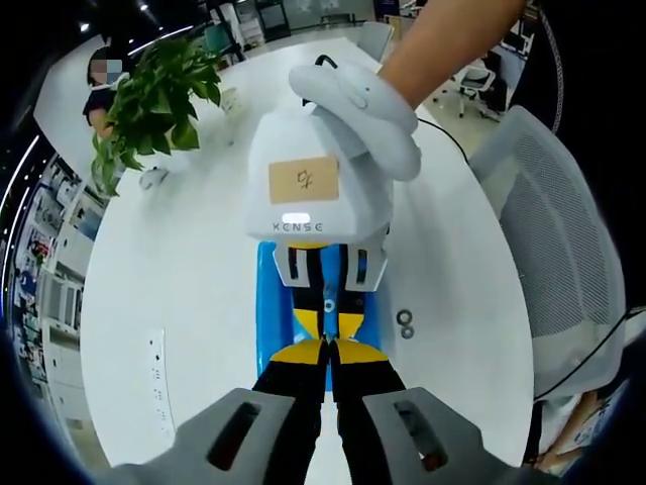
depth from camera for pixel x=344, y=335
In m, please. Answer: 0.173 m
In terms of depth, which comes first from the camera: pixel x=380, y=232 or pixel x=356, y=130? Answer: Pixel x=356, y=130
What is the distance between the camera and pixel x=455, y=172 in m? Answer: 0.308 m
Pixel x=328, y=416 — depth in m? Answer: 0.190 m
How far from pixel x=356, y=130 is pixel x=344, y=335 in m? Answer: 0.161 m
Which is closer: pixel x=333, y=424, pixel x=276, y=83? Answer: Pixel x=333, y=424
